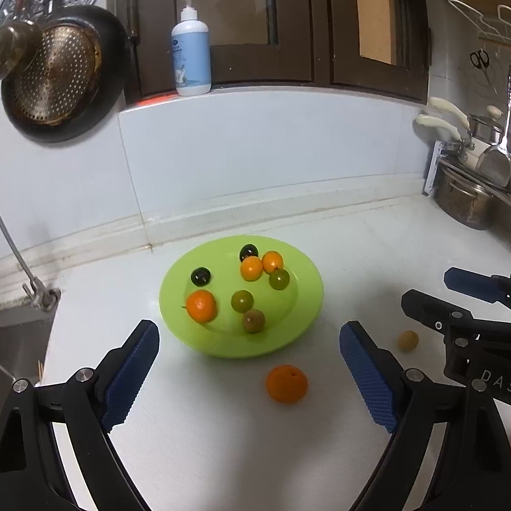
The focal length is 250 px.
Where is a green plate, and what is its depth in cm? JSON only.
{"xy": [289, 310], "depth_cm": 30.7}
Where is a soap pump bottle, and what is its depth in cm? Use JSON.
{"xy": [191, 57], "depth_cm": 28.9}
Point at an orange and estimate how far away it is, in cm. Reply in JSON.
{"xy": [285, 381], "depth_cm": 21.3}
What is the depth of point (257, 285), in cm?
35.1
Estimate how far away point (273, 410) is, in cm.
21.9
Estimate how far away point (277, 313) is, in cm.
31.1
